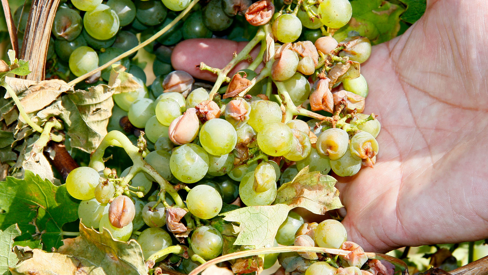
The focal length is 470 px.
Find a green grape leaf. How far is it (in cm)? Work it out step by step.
Position in the image: (258, 223)
Opposite edges: (224, 219), (292, 208)
Span in the image = √((292 − 224)² + (219 − 208)²) = 69 px
Physical span ≈ 2.7 cm
Distance from the camera = focal length × physical span / span in the image = 470 × 2.7 / 69 = 18.4 cm
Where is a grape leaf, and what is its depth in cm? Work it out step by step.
Position in the image: (310, 192)
Opposite edges: (277, 190), (338, 194)
Span in the image = √((338 − 277)² + (194 − 190)²) = 61 px
Physical span ≈ 2.5 cm
Distance from the camera = focal length × physical span / span in the image = 470 × 2.5 / 61 = 19.3 cm
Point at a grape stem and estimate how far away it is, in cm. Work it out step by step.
Position in the image: (136, 161)
Opposite edges: (102, 141), (184, 204)
Span in the image = √((184 − 102)² + (204 − 141)²) = 103 px
Physical span ≈ 4.1 cm
Distance from the camera = focal length × physical span / span in the image = 470 × 4.1 / 103 = 18.7 cm
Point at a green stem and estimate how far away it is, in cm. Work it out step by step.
Position in the image: (235, 61)
Opposite edges: (210, 97), (261, 29)
Span in the image = √((261 − 210)² + (97 − 29)²) = 85 px
Physical span ≈ 3.8 cm
Distance from the camera = focal length × physical span / span in the image = 470 × 3.8 / 85 = 21.0 cm
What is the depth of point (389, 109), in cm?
22.2
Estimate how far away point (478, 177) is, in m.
0.181
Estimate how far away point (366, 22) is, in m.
0.230
